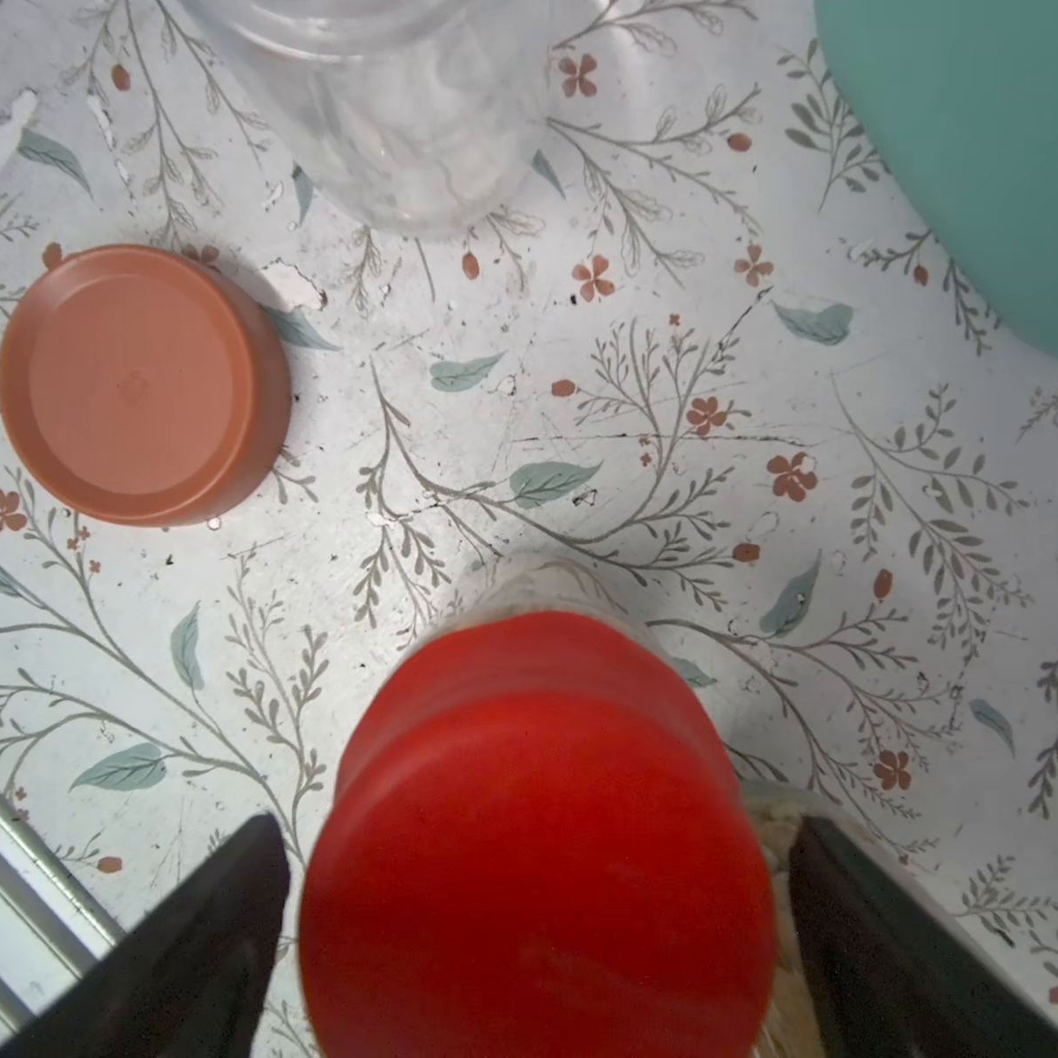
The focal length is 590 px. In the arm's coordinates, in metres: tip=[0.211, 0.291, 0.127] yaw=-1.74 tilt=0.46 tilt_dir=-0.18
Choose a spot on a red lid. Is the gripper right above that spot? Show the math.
Red lid: pixel (525, 823)
Going straight down, the gripper lands at: (543, 855)
Error right in the picture: about -0.003 m
Error up in the picture: about 0.015 m
Picture right, in the arm's axes = (cos(yaw), sin(yaw)) = (cos(-1.74), sin(-1.74)) = (-0.168, -0.986)
Picture up, in the arm's axes = (-sin(yaw), cos(yaw)) = (0.986, -0.168)
Move = error right * picture right + error up * picture up = -0.003 * (-0.168, -0.986) + 0.015 * (0.986, -0.168) = (0.015, 0.000) m
Goal = tip + move = (0.211, 0.291) + (0.015, 0.000) = (0.226, 0.291) m
Length of the move = sqrt(0.015^2 + 0.000^2) = 0.015 m
Lined up (within 0.02 m)? 0.015 < 0.02, so yes
